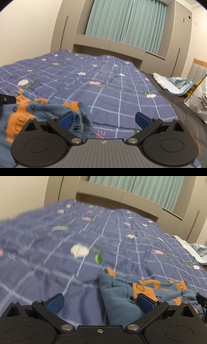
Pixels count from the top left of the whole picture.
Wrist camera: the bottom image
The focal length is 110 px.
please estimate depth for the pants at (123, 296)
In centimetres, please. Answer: 13.5 cm
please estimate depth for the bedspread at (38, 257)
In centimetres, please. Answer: 19.2 cm
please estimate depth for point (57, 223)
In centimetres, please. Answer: 36.8 cm
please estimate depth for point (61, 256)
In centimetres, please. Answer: 21.2 cm
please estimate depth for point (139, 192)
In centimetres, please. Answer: 177.4 cm
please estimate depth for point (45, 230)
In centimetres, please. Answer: 29.4 cm
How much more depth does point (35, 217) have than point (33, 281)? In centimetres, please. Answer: 23.0 cm
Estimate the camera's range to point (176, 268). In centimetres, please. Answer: 29.5 cm
